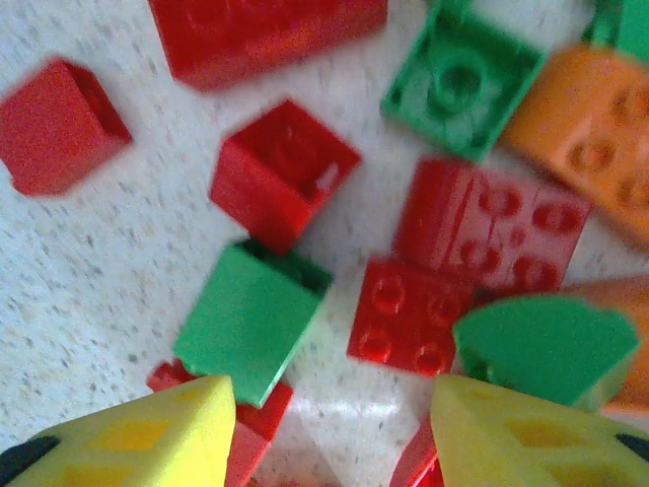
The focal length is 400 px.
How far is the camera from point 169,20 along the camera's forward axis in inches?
4.39

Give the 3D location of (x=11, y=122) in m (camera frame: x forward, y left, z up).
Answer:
(0.132, 0.105, 0.042)

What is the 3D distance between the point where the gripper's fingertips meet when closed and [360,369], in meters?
0.05

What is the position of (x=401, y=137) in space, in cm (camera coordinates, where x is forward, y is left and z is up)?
(12.9, -2.4, 3.6)

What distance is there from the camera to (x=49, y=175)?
132mm

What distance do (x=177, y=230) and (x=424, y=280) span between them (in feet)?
0.29

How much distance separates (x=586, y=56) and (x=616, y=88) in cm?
1.1

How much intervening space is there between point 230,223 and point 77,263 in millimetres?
65

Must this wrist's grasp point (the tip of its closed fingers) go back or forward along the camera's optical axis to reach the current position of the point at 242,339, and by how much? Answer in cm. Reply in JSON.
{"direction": "forward", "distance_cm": 1.9}

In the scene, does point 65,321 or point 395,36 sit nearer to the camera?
point 395,36

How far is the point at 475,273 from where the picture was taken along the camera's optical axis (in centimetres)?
11.2

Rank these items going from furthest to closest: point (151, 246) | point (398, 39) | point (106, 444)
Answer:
1. point (151, 246)
2. point (398, 39)
3. point (106, 444)

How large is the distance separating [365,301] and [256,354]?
3.5cm

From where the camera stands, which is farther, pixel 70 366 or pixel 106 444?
pixel 70 366

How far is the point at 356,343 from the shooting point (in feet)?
0.39

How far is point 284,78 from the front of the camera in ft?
0.43

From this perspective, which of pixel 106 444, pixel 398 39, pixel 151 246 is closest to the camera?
pixel 106 444

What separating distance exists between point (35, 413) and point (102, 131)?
124mm

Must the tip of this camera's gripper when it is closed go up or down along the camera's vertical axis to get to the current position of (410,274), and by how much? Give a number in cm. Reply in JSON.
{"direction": "up", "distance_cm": 2.7}

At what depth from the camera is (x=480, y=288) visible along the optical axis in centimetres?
11.3

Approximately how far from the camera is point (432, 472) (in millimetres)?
119

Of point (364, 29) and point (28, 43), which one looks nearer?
point (364, 29)

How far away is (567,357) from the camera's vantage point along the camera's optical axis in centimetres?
9.1

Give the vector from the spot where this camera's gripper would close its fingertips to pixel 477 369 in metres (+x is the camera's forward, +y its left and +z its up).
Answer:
(0.013, -0.039, 0.002)

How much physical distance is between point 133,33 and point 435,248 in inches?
4.95

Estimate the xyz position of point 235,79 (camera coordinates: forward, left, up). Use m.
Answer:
(0.129, 0.030, 0.055)

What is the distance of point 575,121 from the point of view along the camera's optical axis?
0.10 meters
